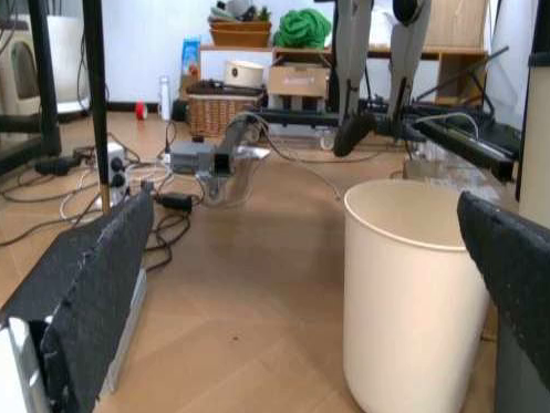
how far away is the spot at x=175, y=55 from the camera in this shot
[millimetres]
2561mm.
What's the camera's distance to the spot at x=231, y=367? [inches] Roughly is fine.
26in.
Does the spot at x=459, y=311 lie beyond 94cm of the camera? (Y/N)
N.
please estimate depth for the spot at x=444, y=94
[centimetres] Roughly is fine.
231cm.
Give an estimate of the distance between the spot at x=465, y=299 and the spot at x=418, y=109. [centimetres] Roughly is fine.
177cm.
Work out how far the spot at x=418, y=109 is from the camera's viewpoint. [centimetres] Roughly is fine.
205cm.
